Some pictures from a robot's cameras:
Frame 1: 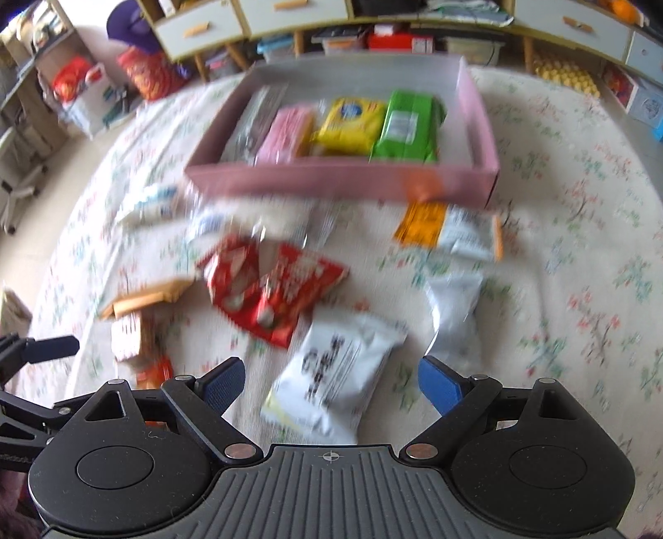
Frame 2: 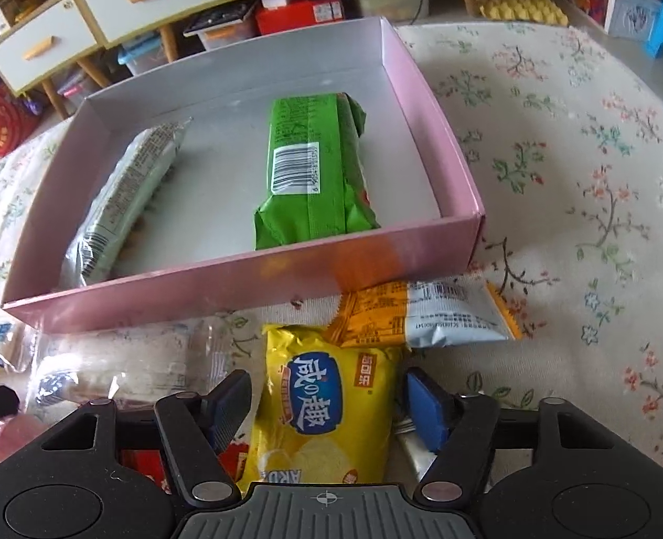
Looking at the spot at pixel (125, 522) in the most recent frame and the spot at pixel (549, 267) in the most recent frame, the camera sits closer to the spot at pixel (125, 522) in the most recent frame.
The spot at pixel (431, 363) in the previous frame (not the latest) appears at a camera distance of 115 mm.
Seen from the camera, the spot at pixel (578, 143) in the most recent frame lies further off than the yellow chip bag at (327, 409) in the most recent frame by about 96 mm.
